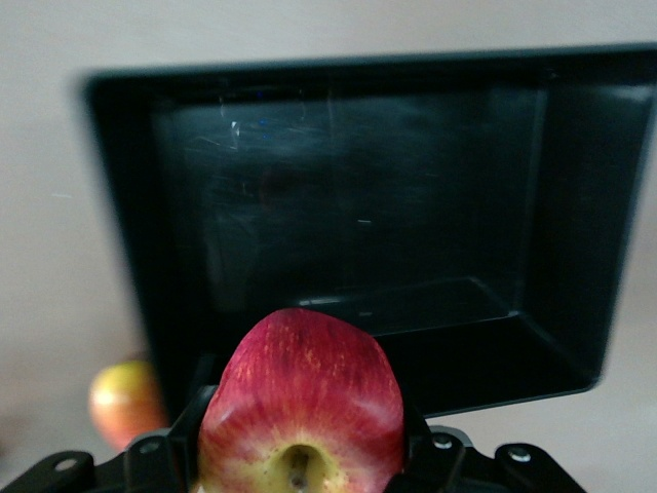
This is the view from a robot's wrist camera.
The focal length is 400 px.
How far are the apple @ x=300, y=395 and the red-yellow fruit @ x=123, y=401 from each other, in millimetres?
256
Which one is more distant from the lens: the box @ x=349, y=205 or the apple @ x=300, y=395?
box
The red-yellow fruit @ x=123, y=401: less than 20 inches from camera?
yes
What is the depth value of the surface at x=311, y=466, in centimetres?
12.1
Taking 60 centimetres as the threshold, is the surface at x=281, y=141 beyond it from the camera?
no
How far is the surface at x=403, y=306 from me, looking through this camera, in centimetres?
36.7
